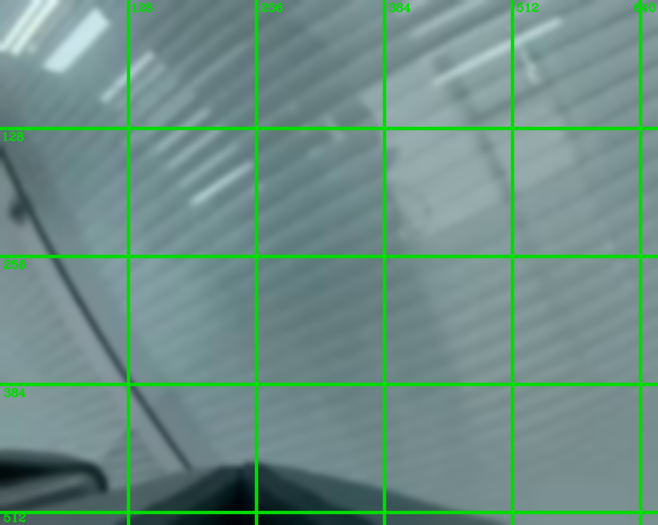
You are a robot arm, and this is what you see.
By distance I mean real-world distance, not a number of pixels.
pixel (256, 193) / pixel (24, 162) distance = 291 mm.
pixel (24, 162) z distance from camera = 311 mm.
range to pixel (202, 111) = 287 mm.
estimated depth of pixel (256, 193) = 300 mm.
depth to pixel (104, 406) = 377 mm.
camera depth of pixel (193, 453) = 378 mm.
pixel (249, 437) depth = 367 mm.
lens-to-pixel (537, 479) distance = 346 mm.
